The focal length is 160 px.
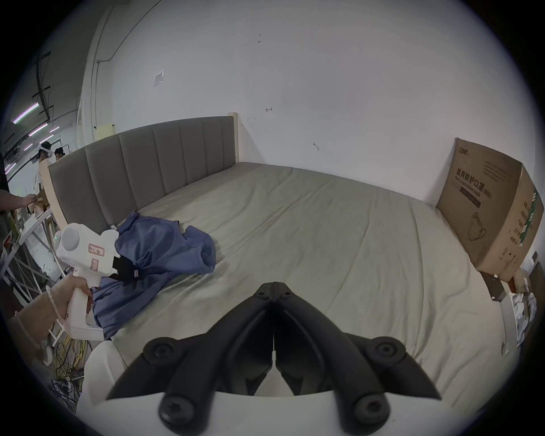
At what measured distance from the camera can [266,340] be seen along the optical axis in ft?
0.253

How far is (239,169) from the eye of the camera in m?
0.999

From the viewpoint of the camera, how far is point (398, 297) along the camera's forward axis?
10.43 inches

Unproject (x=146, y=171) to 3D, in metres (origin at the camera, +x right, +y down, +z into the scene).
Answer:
(-0.556, -0.206, 0.555)

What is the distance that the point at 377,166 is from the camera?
819mm

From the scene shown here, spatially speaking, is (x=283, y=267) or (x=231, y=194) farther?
(x=231, y=194)

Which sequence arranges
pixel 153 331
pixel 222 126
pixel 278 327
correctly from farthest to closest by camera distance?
pixel 222 126
pixel 153 331
pixel 278 327

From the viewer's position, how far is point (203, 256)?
1.193 feet

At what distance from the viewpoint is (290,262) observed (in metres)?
0.372

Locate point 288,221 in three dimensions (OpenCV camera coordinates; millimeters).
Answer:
(53, 9, 512)

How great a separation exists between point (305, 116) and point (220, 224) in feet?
2.726

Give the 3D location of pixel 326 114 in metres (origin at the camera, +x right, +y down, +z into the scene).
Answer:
(0.321, -0.616, 0.799)

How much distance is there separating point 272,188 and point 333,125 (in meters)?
0.563

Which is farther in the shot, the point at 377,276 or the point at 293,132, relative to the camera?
the point at 293,132

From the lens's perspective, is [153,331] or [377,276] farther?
[377,276]

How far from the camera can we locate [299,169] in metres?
1.015

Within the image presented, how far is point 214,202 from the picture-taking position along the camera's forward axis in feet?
1.995

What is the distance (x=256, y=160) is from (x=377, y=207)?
878 millimetres

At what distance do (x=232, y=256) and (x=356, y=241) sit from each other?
13.80 inches

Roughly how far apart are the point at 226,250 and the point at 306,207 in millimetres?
334

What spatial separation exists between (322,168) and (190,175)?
0.808 metres

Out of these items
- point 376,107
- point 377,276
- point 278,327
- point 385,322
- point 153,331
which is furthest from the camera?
point 376,107

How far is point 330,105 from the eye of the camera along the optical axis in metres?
0.759
